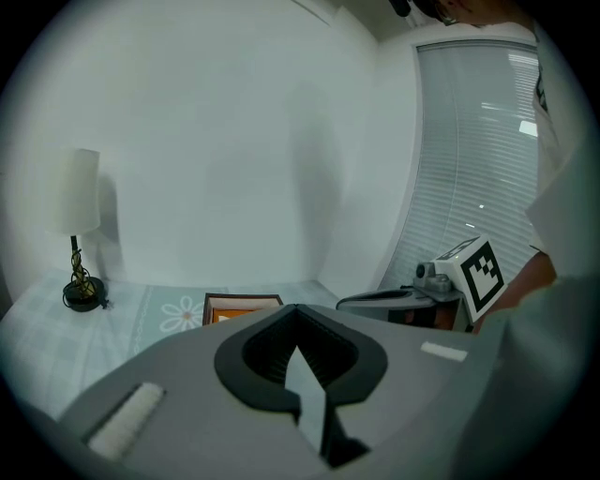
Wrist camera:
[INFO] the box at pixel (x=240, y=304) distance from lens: 13 inches
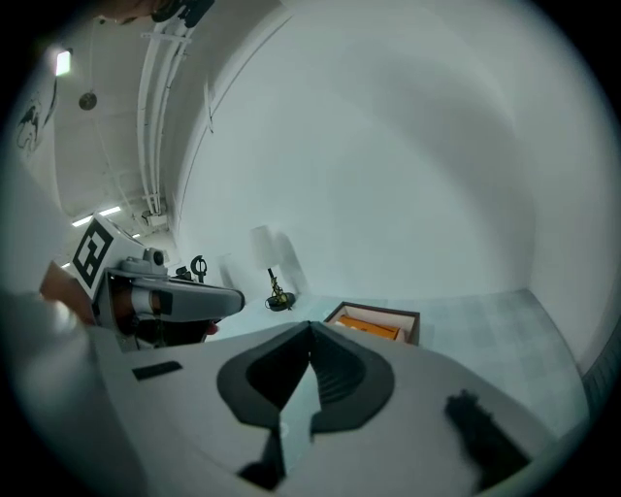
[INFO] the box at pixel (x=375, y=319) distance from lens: 13 inches
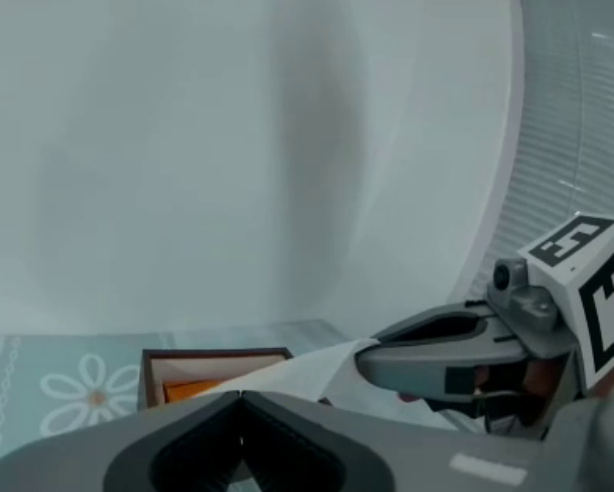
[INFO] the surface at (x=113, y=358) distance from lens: 10 inches
